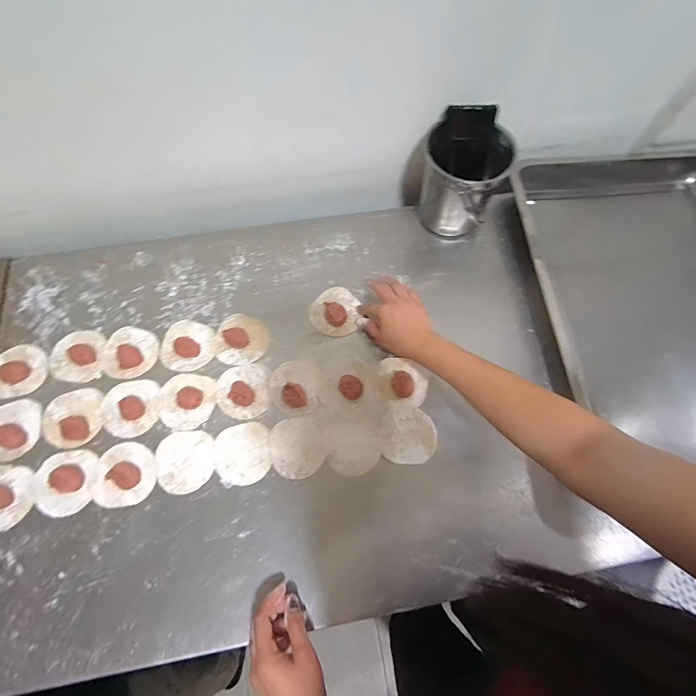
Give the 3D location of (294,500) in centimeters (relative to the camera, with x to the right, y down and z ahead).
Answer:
(-7.1, 20.5, 49.3)

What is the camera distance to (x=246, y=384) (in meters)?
0.551

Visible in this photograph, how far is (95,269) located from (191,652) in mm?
573

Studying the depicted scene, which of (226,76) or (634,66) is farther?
(226,76)

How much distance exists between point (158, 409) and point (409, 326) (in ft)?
1.238

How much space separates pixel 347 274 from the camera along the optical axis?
0.626 metres

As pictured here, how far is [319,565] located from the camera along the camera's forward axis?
464 millimetres

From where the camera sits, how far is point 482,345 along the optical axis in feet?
1.899

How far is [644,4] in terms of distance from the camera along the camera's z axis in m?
0.526

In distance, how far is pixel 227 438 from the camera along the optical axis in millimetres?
525

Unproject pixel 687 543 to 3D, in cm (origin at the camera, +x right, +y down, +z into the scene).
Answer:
(22.8, 13.1, 24.1)

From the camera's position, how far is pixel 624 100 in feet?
2.062

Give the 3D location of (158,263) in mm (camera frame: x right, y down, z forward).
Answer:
(-314, -140, 628)

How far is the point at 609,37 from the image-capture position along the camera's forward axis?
58.2cm

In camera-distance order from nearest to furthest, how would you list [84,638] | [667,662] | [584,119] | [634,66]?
[667,662] → [84,638] → [634,66] → [584,119]

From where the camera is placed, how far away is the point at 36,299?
1.996 feet

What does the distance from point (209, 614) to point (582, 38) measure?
1000mm

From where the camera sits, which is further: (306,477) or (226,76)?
(226,76)

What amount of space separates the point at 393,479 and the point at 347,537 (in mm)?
96

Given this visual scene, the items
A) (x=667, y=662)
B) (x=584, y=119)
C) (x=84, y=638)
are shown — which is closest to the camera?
(x=667, y=662)

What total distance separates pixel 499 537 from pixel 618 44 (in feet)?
2.502

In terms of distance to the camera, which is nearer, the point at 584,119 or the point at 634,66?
the point at 634,66

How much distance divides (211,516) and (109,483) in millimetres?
142
